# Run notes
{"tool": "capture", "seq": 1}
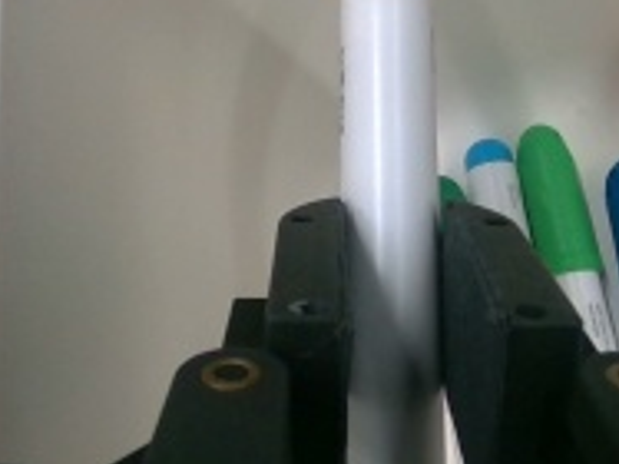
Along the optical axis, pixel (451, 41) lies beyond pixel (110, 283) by 0.082 m.
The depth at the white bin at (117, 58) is 0.126 m.
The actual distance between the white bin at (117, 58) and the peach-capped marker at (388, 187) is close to 0.059 m.
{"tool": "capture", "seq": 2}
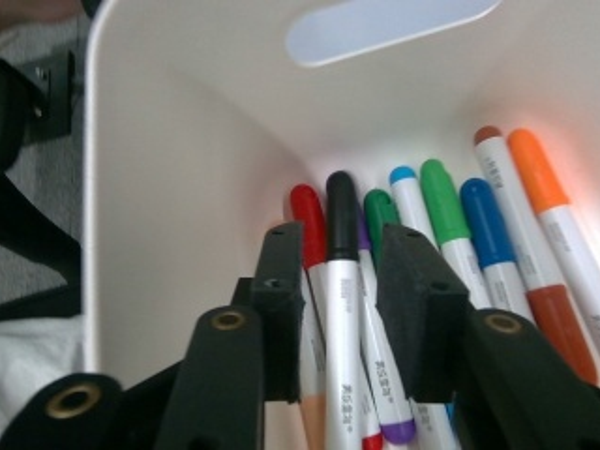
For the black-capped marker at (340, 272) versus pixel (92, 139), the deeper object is the black-capped marker at (340, 272).
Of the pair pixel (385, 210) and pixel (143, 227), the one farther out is pixel (385, 210).
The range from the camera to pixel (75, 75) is 1.221 m.
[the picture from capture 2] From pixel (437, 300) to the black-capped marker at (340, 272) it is 0.119 m.
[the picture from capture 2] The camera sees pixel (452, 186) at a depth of 0.209 m.
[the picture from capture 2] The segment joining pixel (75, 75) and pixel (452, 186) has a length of 1.332 m.
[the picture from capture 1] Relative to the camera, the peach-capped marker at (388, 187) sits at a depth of 0.096 m.
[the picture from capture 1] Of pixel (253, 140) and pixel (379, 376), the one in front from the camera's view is pixel (379, 376).
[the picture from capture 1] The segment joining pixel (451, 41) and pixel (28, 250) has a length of 0.136 m.
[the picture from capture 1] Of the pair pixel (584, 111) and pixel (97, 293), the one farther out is pixel (584, 111).
